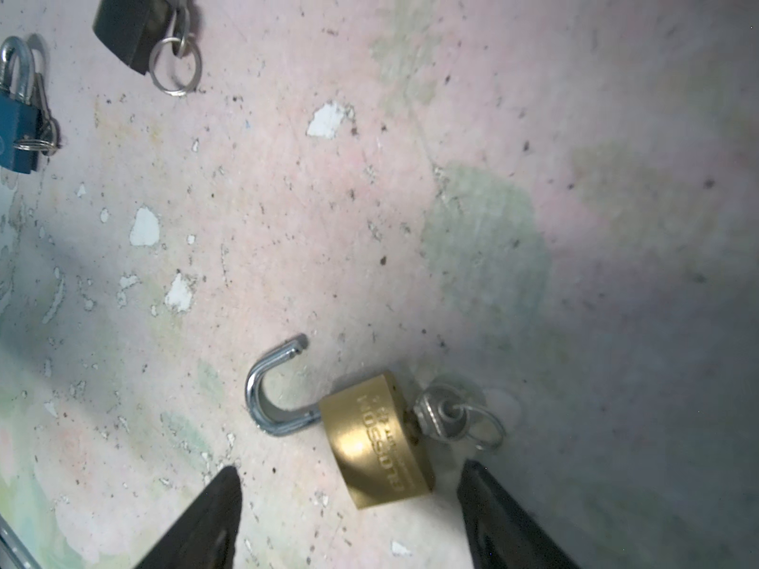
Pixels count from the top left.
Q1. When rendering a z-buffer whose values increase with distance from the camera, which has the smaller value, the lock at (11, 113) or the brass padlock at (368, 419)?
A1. the brass padlock

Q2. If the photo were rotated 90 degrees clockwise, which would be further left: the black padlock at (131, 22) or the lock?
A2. the lock

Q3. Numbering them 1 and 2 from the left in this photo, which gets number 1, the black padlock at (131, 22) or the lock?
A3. the lock

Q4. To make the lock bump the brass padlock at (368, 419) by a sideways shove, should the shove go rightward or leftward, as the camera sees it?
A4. rightward

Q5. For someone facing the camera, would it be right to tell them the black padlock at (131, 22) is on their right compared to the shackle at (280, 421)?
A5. yes

